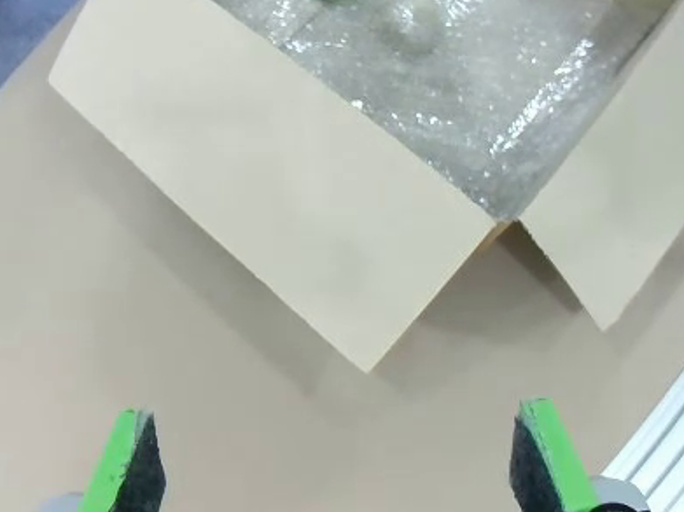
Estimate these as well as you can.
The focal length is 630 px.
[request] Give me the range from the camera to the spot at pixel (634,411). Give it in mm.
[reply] 439
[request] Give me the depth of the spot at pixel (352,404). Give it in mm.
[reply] 456
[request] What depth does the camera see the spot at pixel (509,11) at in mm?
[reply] 482
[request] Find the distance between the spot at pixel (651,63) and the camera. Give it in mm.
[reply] 367
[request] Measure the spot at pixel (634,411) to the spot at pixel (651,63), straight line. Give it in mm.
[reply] 254
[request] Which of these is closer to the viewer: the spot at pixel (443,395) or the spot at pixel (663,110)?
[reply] spot at pixel (663,110)
